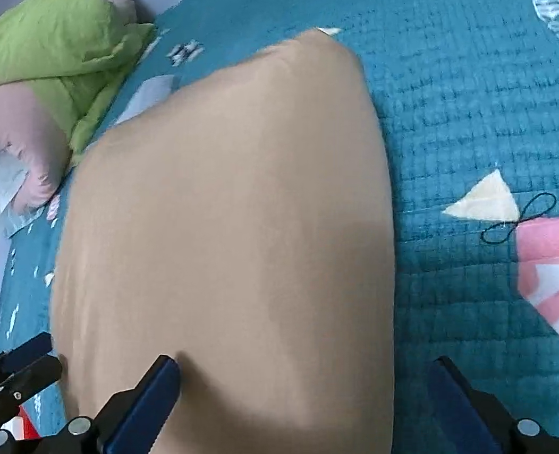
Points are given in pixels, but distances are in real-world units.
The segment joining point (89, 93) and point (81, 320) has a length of 72 centimetres.
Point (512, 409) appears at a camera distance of 10 centimetres.
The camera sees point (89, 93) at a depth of 66 centimetres.
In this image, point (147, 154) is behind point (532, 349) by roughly 7 centimetres.
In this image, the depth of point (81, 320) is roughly 17 centimetres.
